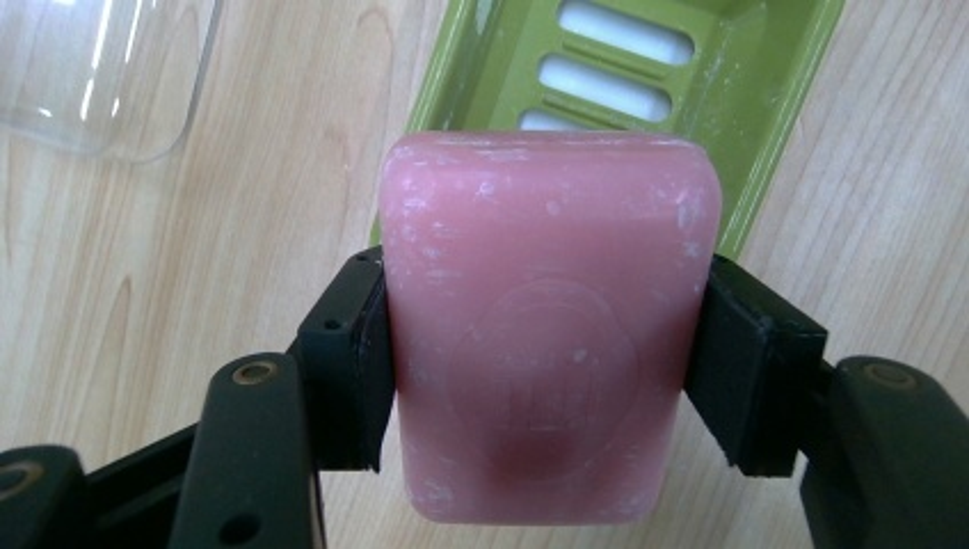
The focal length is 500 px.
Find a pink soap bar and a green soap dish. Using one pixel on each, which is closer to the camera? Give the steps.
Pink soap bar: pixel (549, 227), depth ~ 7.6 cm
Green soap dish: pixel (695, 69), depth ~ 14.3 cm
Compare the depths: 7.6 < 14.3
Closer: pink soap bar
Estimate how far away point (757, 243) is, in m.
0.16
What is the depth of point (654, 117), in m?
0.15
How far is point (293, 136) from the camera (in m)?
0.17
